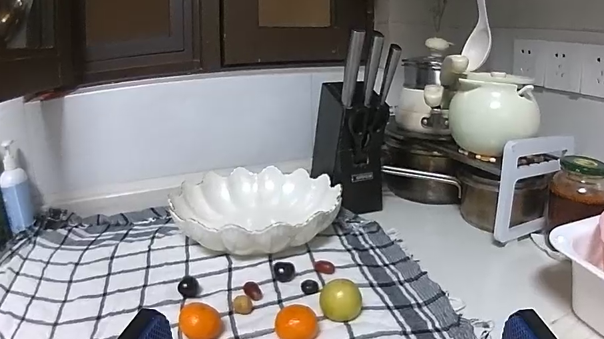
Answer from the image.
Question: Which of the green fruit at (339,298) or the knife block at (343,154) could the wrist camera touch with a shorter straight move?
Answer: The green fruit.

Question: Sweeping a ruler's edge top-to-bottom across the picture, which object does it meet first, the knife block at (343,154) or the green fruit at (339,298)?
Answer: The knife block.

